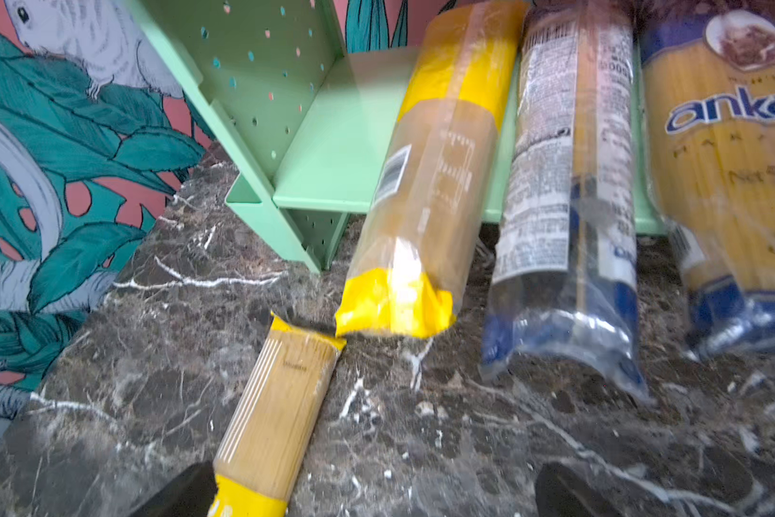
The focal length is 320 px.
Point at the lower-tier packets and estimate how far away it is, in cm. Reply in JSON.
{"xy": [419, 224], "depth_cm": 16.8}
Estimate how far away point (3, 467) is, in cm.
37.9
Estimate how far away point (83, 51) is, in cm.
45.5
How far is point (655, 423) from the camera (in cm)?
24.2
